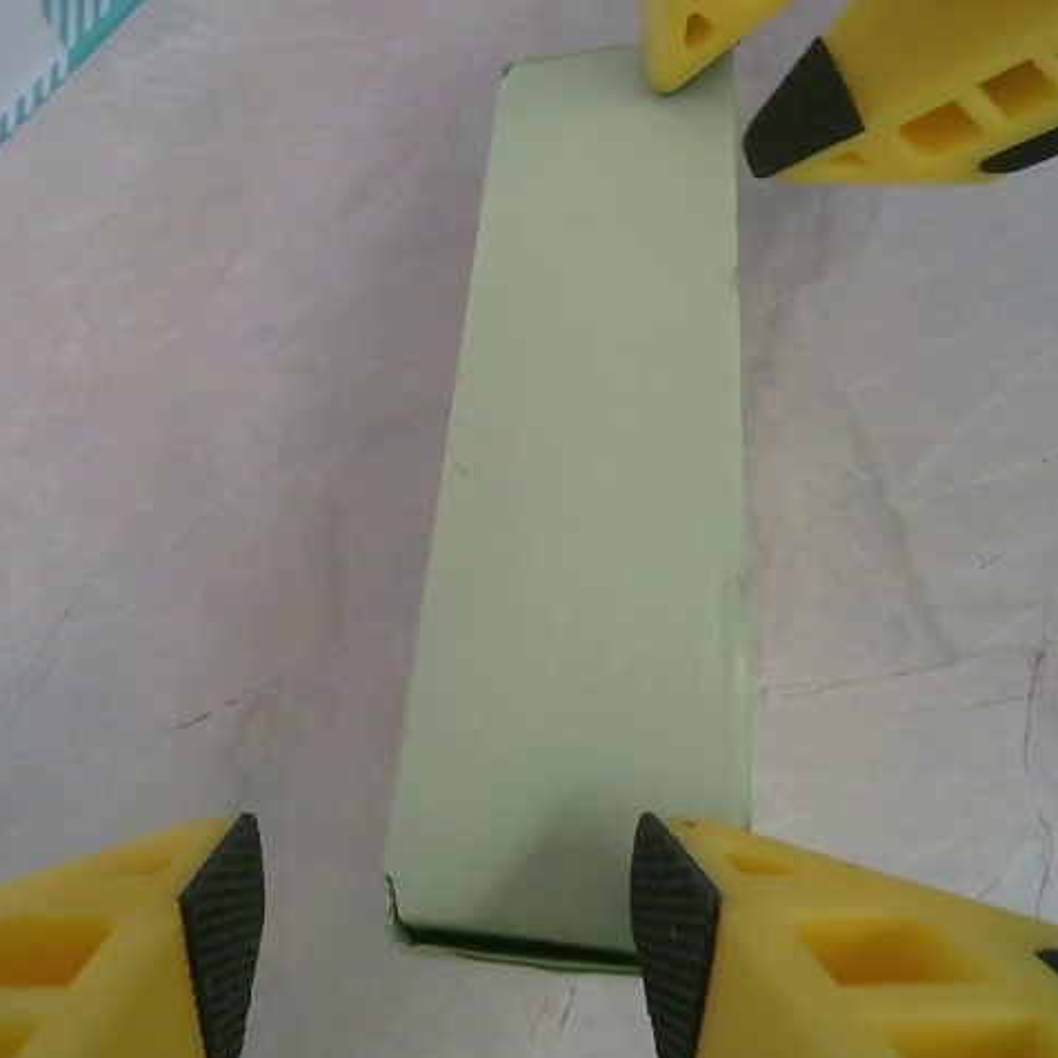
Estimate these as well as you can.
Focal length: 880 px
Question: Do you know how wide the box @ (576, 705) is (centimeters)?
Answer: 4.0 centimeters

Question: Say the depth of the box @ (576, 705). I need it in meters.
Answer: 0.104 meters

